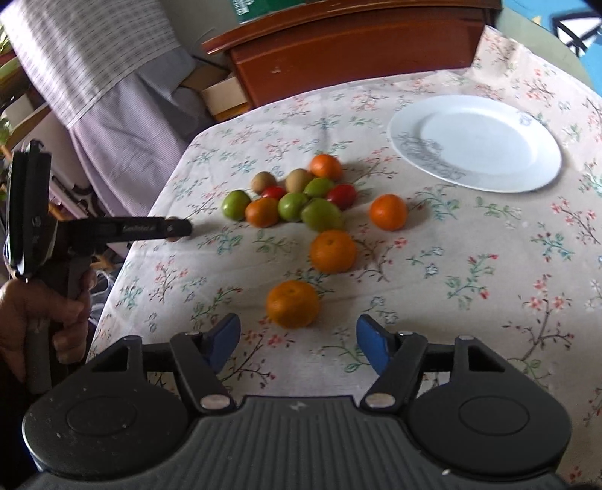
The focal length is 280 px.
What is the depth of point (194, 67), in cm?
61.5
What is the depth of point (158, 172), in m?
0.625
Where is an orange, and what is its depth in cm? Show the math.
Location: (293, 303)
Edge pixels: (266, 304), (319, 304)
Span in the image = 319 - 266 = 53 px
True span ≈ 3.5 cm
Distance = focal length · true span / span in the image = 280 · 3.5 / 53 = 18.5 cm
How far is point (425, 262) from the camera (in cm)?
19.1
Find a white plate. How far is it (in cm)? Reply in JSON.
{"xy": [471, 141], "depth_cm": 24.9}
